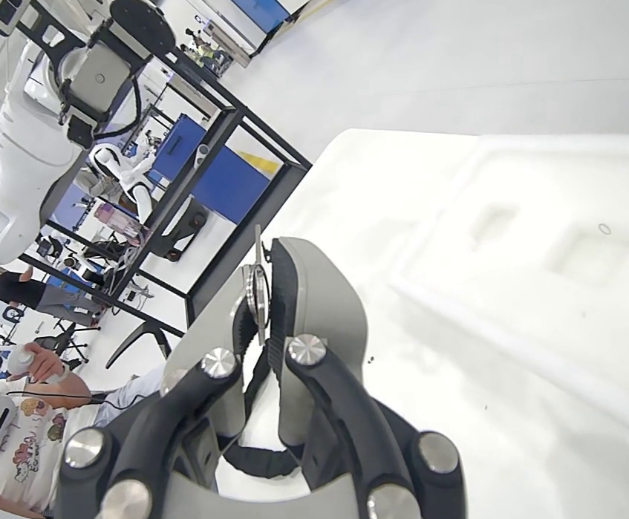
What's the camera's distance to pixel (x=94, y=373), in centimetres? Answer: 311.2 cm
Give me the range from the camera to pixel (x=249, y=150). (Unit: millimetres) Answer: 3234 mm
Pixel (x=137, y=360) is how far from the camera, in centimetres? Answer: 252.1 cm
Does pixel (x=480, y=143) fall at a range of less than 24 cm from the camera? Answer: No
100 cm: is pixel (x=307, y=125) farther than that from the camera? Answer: Yes
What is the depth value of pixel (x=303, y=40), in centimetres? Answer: 436.4 cm
